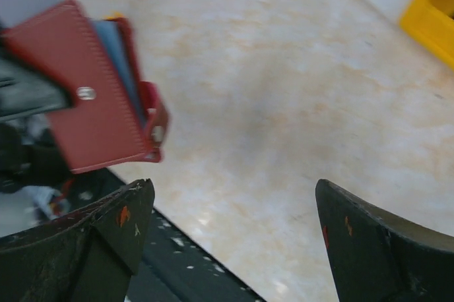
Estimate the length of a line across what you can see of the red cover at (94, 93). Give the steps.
True size: about 10.4 cm
Endpoints: (50, 8), (130, 161)
Size in the image = sqrt((130 - 50)^2 + (161 - 8)^2) = 173 px
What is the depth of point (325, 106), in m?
0.31
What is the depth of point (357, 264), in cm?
9.7
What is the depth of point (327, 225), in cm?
12.9
